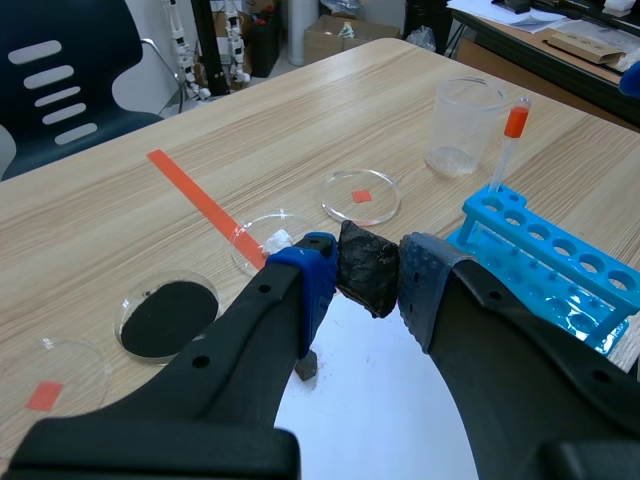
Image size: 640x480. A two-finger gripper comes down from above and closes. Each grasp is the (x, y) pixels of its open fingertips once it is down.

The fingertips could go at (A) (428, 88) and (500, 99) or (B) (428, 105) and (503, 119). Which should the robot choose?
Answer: B

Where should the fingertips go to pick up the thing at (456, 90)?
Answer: [[427, 104], [504, 121]]

